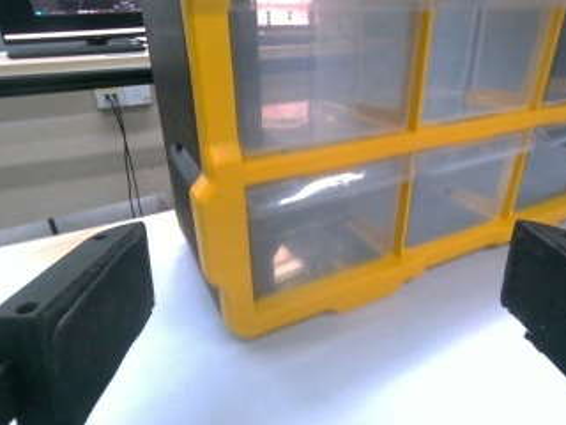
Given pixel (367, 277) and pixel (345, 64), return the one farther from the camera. pixel (367, 277)
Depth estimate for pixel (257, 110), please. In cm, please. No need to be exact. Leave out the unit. 19
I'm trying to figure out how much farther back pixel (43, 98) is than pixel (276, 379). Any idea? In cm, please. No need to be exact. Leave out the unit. 93
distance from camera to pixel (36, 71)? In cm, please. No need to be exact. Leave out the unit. 86
